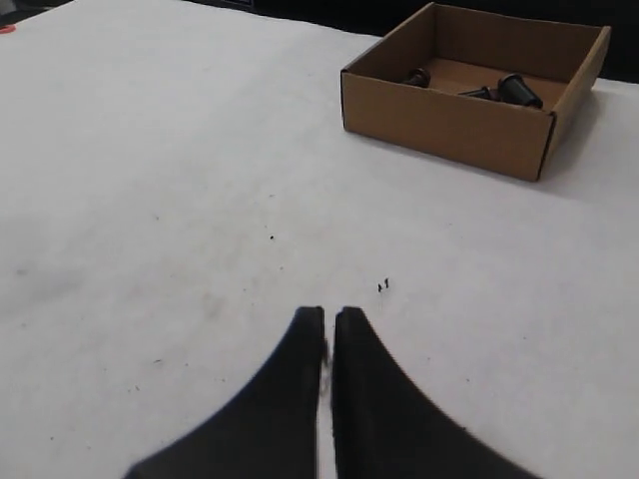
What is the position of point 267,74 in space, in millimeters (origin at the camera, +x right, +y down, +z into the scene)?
(-56, -137, 466)

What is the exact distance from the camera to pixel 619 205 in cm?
29.5

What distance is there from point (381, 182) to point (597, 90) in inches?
8.27

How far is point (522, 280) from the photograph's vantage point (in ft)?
0.845

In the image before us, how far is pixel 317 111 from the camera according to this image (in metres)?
0.408

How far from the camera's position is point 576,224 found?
28.6cm

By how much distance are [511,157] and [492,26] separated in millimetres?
162

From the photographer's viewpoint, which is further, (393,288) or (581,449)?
(393,288)

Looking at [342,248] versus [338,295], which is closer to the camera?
[338,295]

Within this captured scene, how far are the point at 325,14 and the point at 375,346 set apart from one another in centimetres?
58.2

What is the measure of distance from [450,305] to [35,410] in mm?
200

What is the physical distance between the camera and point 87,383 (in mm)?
229

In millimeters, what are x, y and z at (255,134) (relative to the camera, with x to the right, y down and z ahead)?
(-56, -67, 387)

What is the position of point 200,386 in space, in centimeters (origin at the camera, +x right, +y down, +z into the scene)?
(-5.7, 7.7, 22.4)

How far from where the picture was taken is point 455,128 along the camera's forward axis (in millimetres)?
325

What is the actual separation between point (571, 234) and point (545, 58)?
0.193 meters

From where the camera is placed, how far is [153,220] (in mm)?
315

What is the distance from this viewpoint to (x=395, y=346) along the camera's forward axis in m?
0.233

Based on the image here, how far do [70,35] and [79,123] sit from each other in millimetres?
223

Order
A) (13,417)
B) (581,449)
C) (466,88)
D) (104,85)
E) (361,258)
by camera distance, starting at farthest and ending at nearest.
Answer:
(104,85) → (466,88) → (361,258) → (13,417) → (581,449)

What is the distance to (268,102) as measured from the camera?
0.425 m

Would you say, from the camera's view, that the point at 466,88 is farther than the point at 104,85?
No

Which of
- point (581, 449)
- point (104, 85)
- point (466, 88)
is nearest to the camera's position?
point (581, 449)
